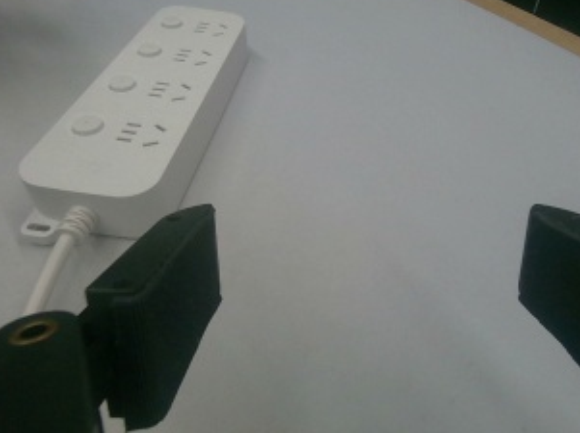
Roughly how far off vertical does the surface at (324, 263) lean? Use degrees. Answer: 90 deg.
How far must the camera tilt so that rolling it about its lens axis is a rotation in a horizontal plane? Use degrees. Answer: 41 deg.
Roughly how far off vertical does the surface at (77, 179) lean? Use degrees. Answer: 89 deg.
